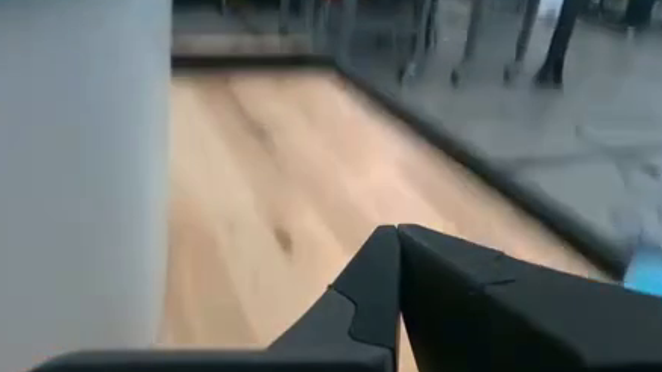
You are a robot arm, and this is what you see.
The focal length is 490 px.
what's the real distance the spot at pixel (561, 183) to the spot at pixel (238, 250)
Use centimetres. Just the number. 227.4
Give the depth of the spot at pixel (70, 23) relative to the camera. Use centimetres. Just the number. 15.6
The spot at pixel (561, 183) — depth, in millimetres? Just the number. 2313
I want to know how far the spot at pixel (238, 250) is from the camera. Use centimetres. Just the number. 36.8
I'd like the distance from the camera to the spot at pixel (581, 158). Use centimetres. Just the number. 261.2
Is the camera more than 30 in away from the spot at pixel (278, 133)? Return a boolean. False
